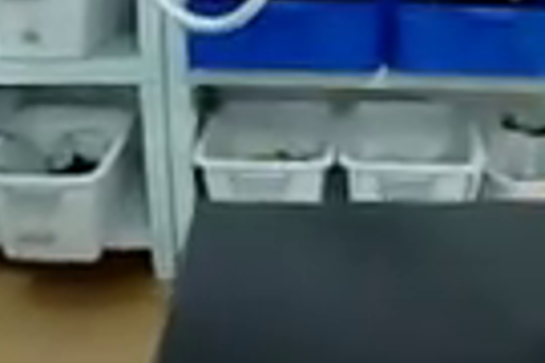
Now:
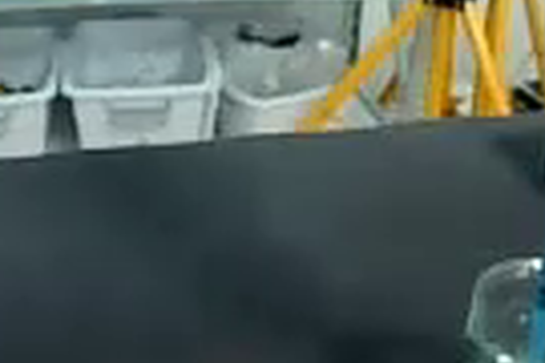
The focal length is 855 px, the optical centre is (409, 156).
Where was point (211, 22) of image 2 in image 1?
[478, 109]
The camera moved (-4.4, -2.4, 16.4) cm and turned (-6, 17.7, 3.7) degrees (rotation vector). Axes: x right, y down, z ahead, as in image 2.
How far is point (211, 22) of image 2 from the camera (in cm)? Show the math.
Same point in image 1: (478, 109)
Lens distortion: small
Without the rotation = (478, 109) rotated by (6, -17.7, -3.7) degrees = (203, 20)
Parallax in x = 203 − 211 = -8 px, too small to triangulate
Depth ≈ 201.7 cm
